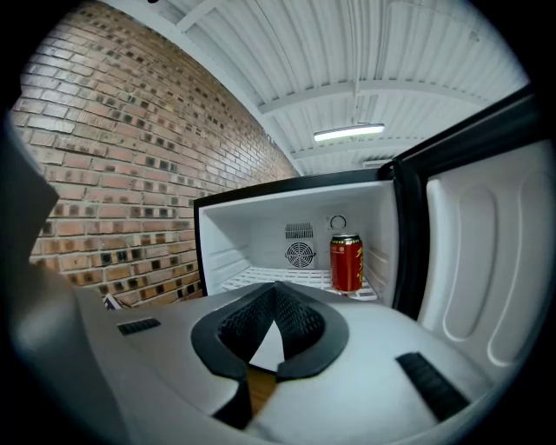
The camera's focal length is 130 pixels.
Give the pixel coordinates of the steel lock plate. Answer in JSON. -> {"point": null}
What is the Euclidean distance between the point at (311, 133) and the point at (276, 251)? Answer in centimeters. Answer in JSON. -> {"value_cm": 258.3}
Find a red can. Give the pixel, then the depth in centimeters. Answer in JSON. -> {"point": [347, 262], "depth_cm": 22.0}
